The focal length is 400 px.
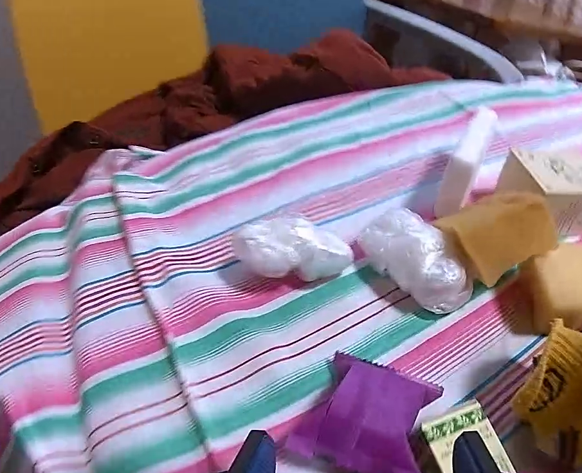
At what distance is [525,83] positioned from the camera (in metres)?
0.451

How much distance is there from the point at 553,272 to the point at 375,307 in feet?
0.358

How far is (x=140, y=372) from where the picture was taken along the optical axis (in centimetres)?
20.1

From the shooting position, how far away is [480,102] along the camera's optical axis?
40.1 cm

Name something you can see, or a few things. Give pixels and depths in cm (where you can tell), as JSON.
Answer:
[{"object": "purple packet", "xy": [366, 424], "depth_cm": 14.6}, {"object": "striped tablecloth", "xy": [218, 334], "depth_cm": 21.4}, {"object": "green-and-yellow box", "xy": [445, 448]}, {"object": "yellow sock", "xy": [578, 398], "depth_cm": 13.1}, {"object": "cream box", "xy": [565, 189], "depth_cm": 22.9}]

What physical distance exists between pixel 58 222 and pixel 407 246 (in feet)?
1.006

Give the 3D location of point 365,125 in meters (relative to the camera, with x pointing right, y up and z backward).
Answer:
(0.067, 0.109, -0.369)

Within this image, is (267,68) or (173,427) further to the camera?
(267,68)

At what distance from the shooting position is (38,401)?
0.199 meters

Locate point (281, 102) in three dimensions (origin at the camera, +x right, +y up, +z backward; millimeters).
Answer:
(-17, 173, -491)

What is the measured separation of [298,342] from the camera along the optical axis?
0.693 ft

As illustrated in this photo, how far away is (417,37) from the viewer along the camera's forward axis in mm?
722

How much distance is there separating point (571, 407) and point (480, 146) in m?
0.183

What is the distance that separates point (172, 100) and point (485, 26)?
680 mm

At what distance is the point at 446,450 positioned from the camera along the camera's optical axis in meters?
0.133

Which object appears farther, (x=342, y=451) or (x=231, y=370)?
(x=231, y=370)

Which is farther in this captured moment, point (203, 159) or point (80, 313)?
point (203, 159)

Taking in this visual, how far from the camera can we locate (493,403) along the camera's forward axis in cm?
17.3
